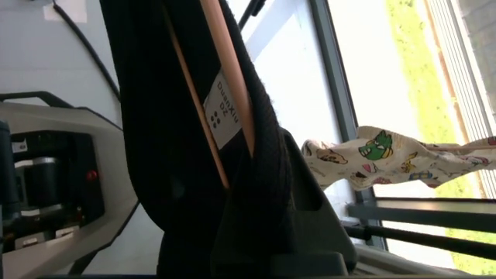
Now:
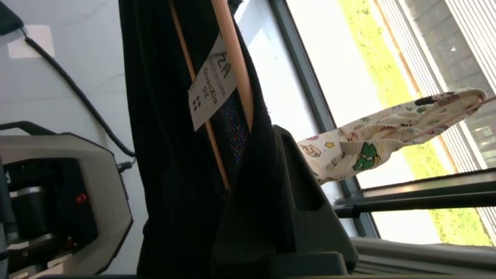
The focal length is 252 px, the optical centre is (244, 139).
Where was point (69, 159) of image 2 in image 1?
[83, 134]
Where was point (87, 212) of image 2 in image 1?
[96, 189]
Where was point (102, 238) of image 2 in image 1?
[108, 215]
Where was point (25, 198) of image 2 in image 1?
[40, 167]
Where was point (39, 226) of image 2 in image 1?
[50, 197]
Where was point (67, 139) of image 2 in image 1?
[84, 114]
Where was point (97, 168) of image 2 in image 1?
[108, 146]
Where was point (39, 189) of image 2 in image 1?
[53, 160]
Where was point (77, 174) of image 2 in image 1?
[89, 150]
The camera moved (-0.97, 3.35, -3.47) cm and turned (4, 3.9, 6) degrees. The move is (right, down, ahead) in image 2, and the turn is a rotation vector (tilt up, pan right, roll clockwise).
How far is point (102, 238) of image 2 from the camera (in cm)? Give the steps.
Match in image 1: (108, 215)
Lens distortion: small
With the camera's turn undone = (108, 215) rotated by (-4, -3.9, -6) degrees = (91, 254)
Disparity in y = 254 - 238 = 16 px
Pixels from centre = 254 - 139 = 115 px
Depth = (focal length * move down - pixels from centre * move ahead) / disparity = (252 * 3.35 - 115 * (-3.47)) / 16 = (844.2 - (-399.05)) / 16 = 1243.25 / 16 = 77.7 cm
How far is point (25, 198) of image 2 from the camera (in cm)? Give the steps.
Match in image 1: (40, 167)
Lens distortion: small
With the camera's turn undone = (40, 167) rotated by (-4, -3.9, -6) degrees = (12, 211)
Disparity in x = 12 - 25 = -13 px
Pixels from centre = 12 - 244 = -232 px
Depth = (focal length * move right - pixels from centre * move ahead) / disparity = (252 * (-0.97) - (-232) * (-3.47)) / (-13) = (-244.44 - 805.04) / (-13) = -1049.48 / (-13) = 80.7 cm
